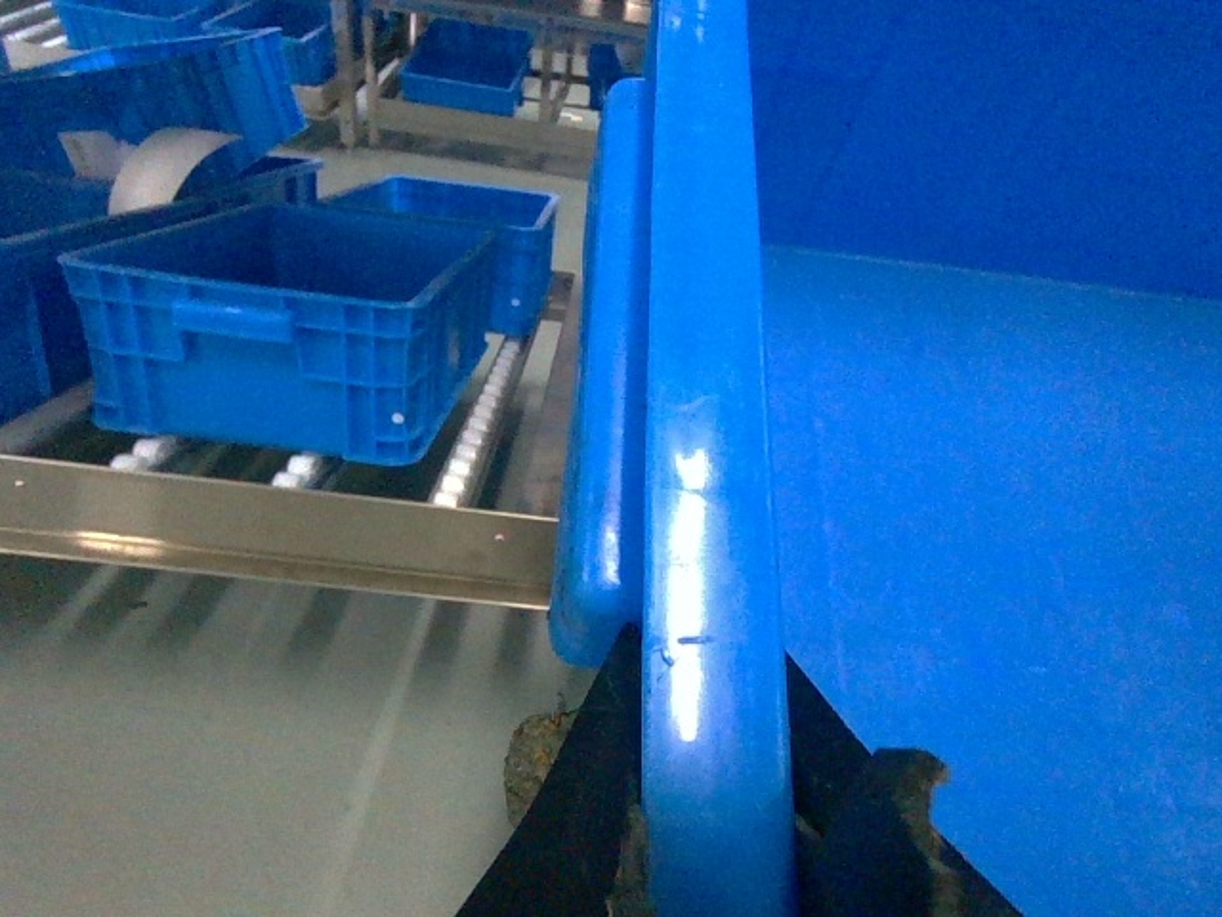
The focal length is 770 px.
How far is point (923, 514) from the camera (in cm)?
26.7
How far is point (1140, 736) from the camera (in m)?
0.24
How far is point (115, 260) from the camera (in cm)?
69.6
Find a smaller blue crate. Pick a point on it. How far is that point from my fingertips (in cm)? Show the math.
Where the fingertips would meet: pixel (694, 650), depth ≈ 10.0 cm
Smaller blue crate: pixel (312, 329), depth ≈ 68.1 cm
Ahead = object depth − fingertip depth = 68.1 − 10.0 = 58.1 cm
Right of the fingertips ≈ -28.8 cm
Down from the fingertips ≈ -15.3 cm
Straight-line distance = √(ahead² + right² + down²) = √(58.1² + (-28.8)² + (-15.3)²) = 66.6 cm
